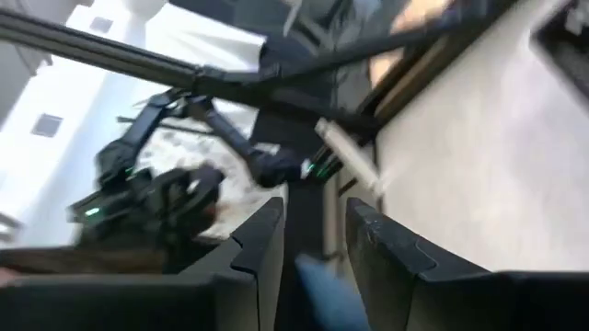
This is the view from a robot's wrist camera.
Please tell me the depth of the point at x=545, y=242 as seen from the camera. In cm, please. Around 23.8 cm
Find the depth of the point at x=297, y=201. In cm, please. Around 262.3 cm
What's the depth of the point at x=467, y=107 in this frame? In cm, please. Around 34.3 cm
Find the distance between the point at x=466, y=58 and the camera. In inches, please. Around 14.3 in
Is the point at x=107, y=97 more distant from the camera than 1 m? Yes
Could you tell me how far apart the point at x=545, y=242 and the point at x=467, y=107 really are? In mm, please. Around 166 mm
